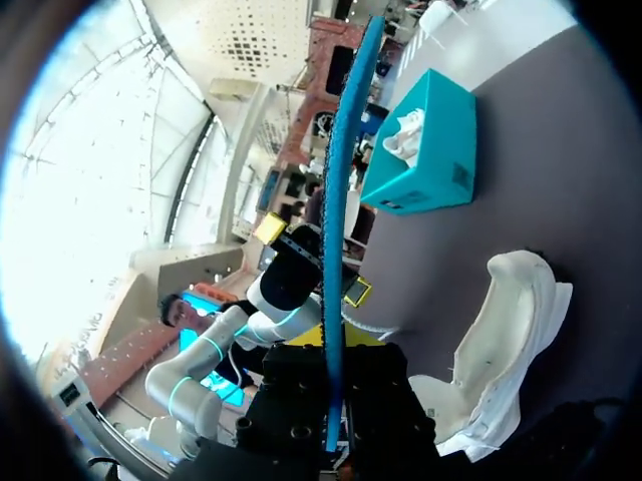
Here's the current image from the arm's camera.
Between the surface at (383, 155) and the surface at (305, 66), what's the distance, in m?
=> 6.036 m
Between the surface at (512, 270) and the surface at (477, 95), what's the distance, in m?
=> 0.484 m
Between the surface at (430, 392) and the surface at (391, 319), what's the distance, in m?
=> 0.381 m
How far is the surface at (383, 155) from me, looking through this camera, in m?
=> 0.677 m
Could you check which is nearer to the camera, the surface at (477, 95) or the surface at (309, 94)?
=> the surface at (477, 95)
What's the distance from my viewpoint to the surface at (305, 66), in m?
=> 4.283 m
Which one's further back, the surface at (512, 270) or the surface at (391, 319)?
=> the surface at (391, 319)
Tell me if the surface at (430, 392) is beyond 0.07 m from the camera. Write 1 for yes and 0 for no.
=> 1
